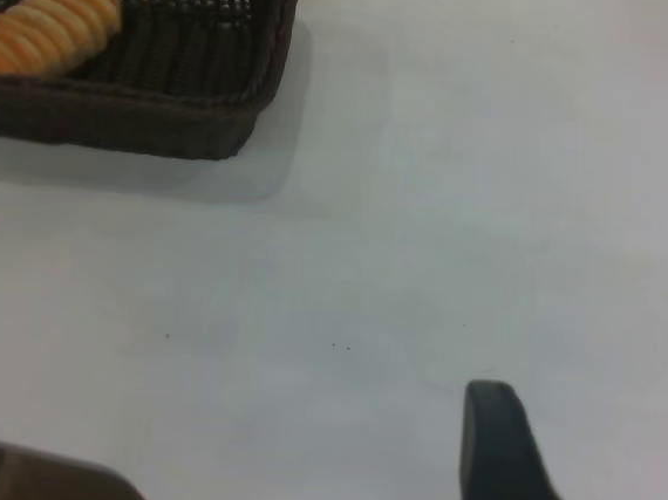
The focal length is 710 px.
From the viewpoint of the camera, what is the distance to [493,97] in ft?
1.900

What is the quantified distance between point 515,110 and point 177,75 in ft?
0.889

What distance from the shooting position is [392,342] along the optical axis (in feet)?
1.522

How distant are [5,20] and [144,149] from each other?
0.135 meters

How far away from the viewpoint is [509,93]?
583 mm

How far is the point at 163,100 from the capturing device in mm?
452

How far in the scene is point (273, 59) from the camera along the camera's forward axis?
1.552 feet

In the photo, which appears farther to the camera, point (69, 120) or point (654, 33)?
point (654, 33)

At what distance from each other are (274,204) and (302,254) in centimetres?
4.8

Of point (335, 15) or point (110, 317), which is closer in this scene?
point (110, 317)

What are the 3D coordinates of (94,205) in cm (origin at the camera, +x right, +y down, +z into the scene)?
(-17.1, -3.2, 51.2)

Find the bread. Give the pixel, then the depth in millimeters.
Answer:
[42, 28], 526 millimeters

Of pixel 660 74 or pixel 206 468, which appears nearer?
pixel 206 468

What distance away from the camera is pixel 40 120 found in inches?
19.52

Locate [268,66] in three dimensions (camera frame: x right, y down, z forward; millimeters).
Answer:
(-43, -121, 470)

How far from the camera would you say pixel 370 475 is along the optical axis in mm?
418

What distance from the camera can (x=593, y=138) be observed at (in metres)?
0.560

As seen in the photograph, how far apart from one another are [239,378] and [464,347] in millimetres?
146
